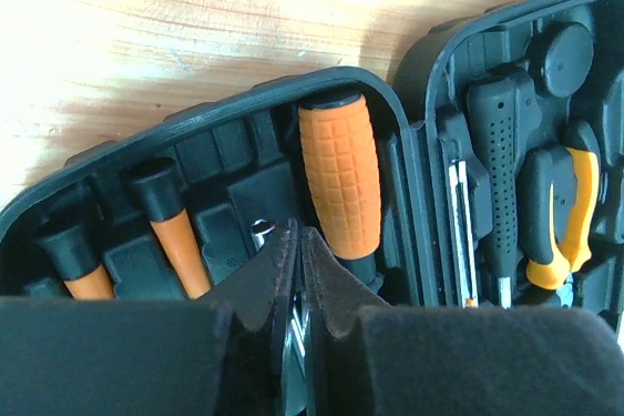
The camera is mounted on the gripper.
If you cut out the thick orange handle at <175, 234> and the fat orange handle at <336, 127> and pasted them in a row reversing their left-to-right order, which would be leftmost, the fat orange handle at <336, 127> or the thick orange handle at <175, 234>? the fat orange handle
Which is horizontally closer to the left edge of the image, the fat orange handle at <336, 127> or the thick orange handle at <175, 234>? the thick orange handle
